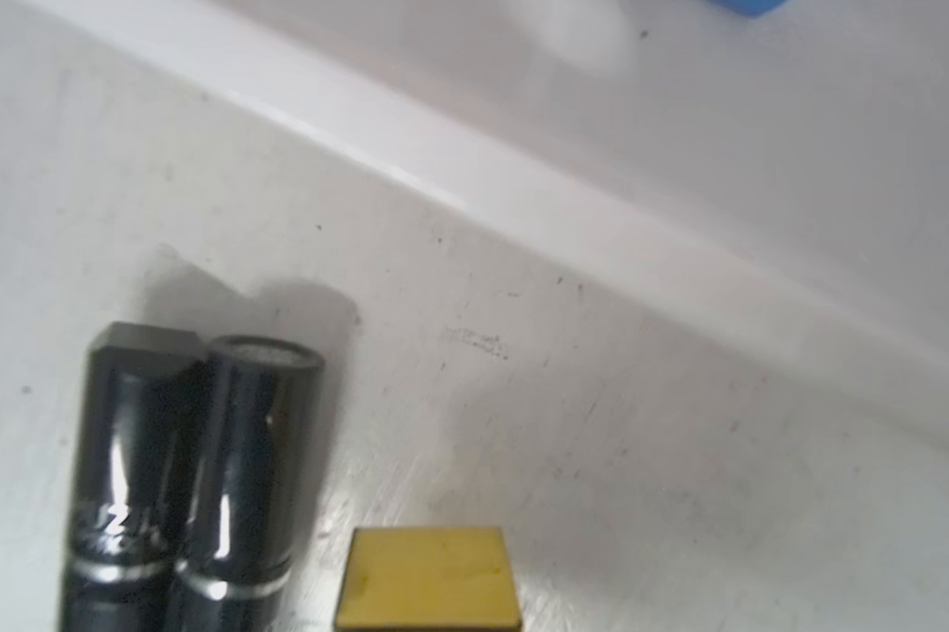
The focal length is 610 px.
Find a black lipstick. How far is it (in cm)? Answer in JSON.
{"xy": [144, 395], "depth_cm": 10.6}
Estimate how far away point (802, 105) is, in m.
0.10
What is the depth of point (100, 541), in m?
0.11
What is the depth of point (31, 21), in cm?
11.1
